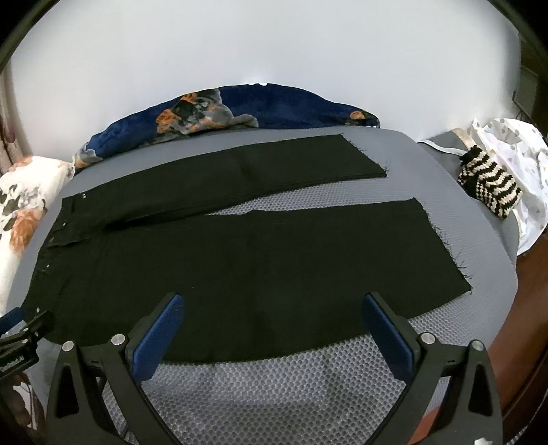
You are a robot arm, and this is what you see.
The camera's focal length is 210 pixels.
The direct distance between the surface at (x=272, y=315) and the blue flowered blanket at (x=267, y=110) works out to 0.493 meters.
The 3D distance between the surface at (x=199, y=390) and the surface at (x=200, y=114) comes to 0.592 meters.
The z-distance from the camera to the blue flowered blanket at (x=267, y=110) is 0.488 meters.
